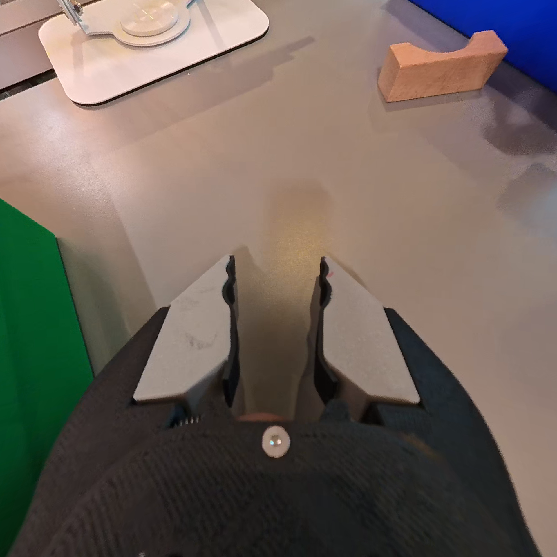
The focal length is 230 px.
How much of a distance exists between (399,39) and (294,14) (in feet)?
0.399

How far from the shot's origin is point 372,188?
0.187 m

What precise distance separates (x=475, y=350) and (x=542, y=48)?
27.4 cm

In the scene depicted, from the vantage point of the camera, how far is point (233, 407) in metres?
0.139

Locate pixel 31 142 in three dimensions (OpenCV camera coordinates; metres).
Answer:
(-0.227, -0.125, 0.215)

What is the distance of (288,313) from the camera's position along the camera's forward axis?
0.157 m

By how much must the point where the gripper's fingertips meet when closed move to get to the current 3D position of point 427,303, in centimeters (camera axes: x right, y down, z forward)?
(10.0, 3.1, 0.4)

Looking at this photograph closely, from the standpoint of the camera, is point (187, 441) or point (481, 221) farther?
point (481, 221)

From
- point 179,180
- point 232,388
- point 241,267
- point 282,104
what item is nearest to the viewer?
point 232,388

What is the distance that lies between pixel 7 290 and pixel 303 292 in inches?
6.18

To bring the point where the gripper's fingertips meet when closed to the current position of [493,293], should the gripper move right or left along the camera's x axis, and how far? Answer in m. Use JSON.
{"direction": "right", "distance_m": 0.144}

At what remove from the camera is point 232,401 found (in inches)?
5.33

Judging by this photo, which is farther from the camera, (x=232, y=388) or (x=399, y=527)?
(x=232, y=388)

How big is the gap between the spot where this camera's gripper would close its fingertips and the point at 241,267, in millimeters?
31

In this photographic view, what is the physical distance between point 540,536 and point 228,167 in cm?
29.3

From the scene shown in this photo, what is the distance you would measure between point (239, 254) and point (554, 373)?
210mm

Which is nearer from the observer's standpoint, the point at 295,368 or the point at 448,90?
the point at 295,368

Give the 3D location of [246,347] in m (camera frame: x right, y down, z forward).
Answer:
(-0.020, 0.044, 0.151)

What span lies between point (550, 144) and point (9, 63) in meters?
0.536

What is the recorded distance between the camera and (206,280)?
0.108 meters

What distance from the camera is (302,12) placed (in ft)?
0.877

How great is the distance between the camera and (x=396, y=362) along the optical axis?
0.071 m

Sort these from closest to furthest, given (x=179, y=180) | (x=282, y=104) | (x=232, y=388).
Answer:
(x=232, y=388) < (x=179, y=180) < (x=282, y=104)

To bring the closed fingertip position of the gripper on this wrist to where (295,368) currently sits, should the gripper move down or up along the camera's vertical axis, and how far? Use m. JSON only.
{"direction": "down", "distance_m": 0.071}

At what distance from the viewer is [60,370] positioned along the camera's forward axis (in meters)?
0.123

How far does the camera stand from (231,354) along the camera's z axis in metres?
0.073

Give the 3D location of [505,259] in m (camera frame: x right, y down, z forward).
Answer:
(0.160, -0.013, 0.164)
